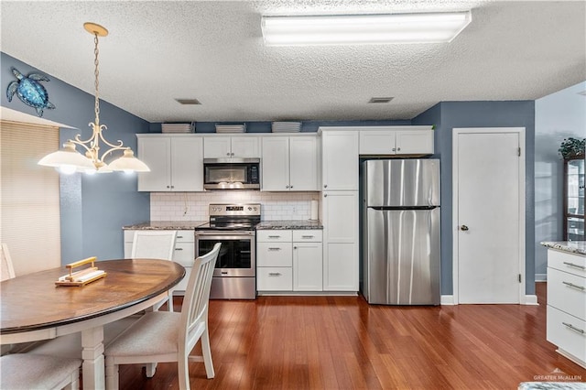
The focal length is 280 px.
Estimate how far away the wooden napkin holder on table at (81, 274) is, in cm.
175.6
